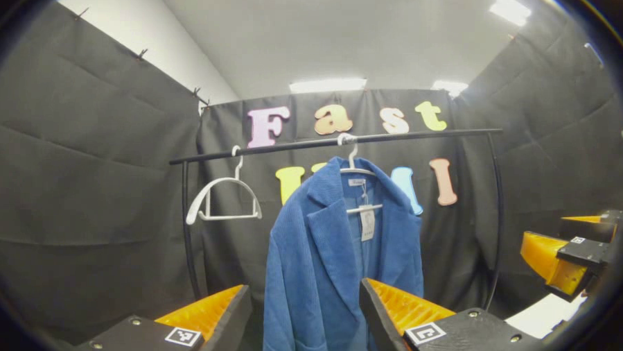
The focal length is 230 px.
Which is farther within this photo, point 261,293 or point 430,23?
point 430,23

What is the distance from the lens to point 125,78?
79.2 cm

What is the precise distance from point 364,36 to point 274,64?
1301 millimetres

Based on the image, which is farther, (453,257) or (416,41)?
(416,41)

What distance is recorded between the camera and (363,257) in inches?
19.36

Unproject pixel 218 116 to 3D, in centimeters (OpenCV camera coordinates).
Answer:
(-69.1, -50.5, 150.3)

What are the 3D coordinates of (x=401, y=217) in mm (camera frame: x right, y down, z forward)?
(222, 117, 506)

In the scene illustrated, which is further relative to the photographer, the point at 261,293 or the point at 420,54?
the point at 420,54

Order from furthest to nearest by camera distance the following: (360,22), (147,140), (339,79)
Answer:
(339,79)
(360,22)
(147,140)

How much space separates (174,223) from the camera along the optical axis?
1.067m

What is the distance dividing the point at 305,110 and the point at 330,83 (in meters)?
1.894

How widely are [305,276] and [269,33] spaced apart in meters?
2.736

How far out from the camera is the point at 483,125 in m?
1.071

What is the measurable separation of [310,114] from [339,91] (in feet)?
0.969

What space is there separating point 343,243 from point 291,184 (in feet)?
2.842

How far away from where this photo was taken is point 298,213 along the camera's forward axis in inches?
15.57

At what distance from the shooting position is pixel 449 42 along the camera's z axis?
1.798 meters

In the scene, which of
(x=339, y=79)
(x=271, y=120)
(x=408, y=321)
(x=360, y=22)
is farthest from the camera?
(x=339, y=79)

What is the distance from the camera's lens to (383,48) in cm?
222.5

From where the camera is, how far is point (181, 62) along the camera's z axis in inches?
66.37

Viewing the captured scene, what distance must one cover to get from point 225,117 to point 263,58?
164.0 cm

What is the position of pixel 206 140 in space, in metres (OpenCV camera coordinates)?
(-0.740, -0.280, 1.419)

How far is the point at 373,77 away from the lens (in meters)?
2.828
